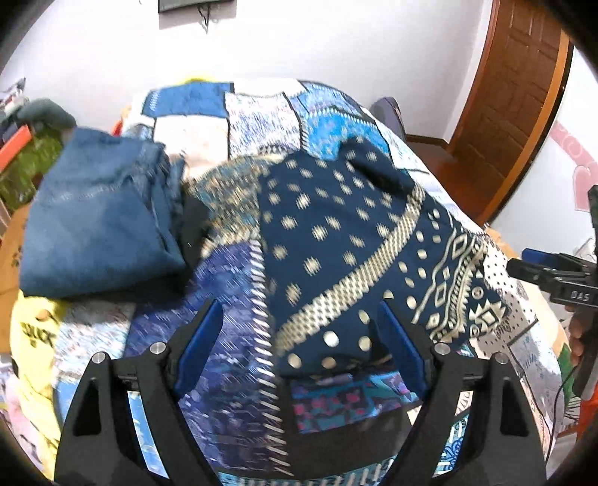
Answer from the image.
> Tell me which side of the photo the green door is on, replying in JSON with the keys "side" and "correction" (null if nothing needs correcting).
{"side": "right", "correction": "The door is brown, not green."}
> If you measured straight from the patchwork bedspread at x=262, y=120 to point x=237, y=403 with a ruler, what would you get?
53.9 centimetres.
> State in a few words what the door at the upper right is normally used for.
Closing off or entering a room.
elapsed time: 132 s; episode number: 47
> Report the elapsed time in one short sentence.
The elapsed time is 132 s.
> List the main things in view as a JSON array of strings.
["folded denim garment", "dark blue patterned cloth", "patchwork bedspread", "yellow cloth", "door", "white wall", "gripper jaws", "second gripper at the right edge"]
